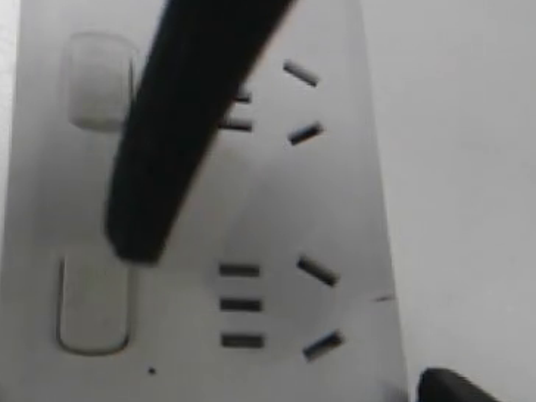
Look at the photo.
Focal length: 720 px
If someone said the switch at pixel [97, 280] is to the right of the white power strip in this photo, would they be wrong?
yes

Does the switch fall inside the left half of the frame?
yes

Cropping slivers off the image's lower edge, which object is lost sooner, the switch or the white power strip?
the white power strip

